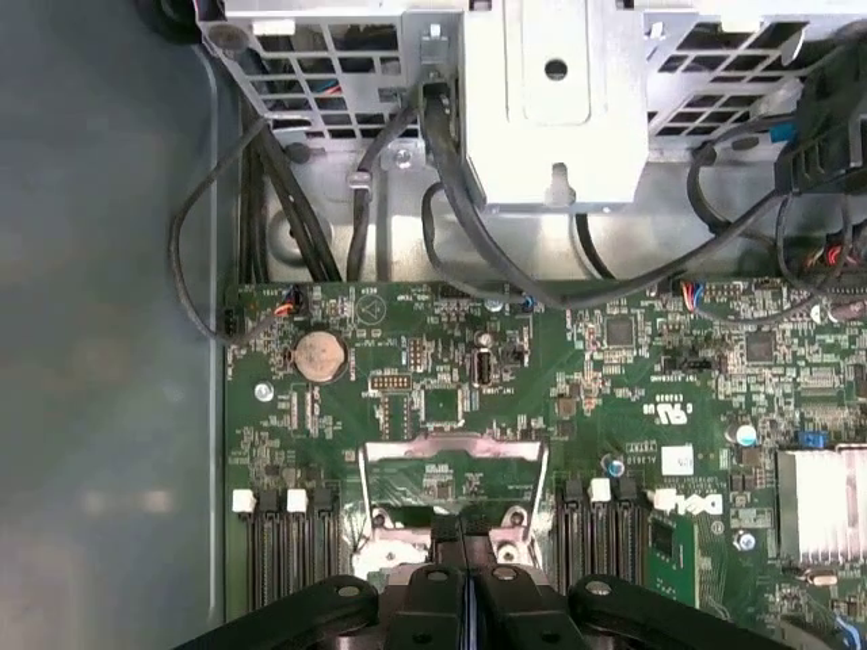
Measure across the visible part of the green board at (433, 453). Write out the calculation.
Physical size ≈ 22.6 cm
Edges: (225, 447), (777, 463)
Size in the image = √((777 − 225)² + (463 − 447)²) = 552 px
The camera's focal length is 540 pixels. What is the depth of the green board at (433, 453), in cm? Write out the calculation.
Distance = focal length × physical size ÷ size in the image = 540 × 22.6 ÷ 552 = 22.1 cm
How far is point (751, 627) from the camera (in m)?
0.215
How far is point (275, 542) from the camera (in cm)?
21.3
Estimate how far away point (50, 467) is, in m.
0.118
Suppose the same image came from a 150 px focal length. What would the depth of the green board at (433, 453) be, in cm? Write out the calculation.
Distance = focal length × physical size ÷ size in the image = 150 × 22.6 ÷ 552 = 6.1 cm
